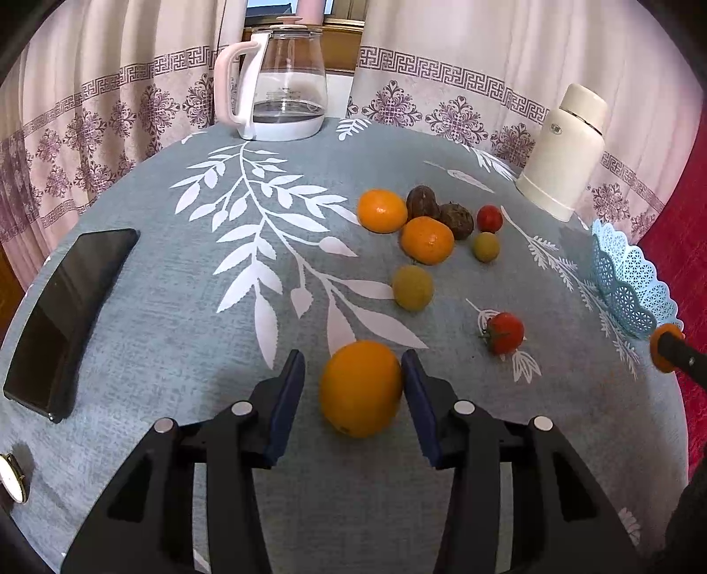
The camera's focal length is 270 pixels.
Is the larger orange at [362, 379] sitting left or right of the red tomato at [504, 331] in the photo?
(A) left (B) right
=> A
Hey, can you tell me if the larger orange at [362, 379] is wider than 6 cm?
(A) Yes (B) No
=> B
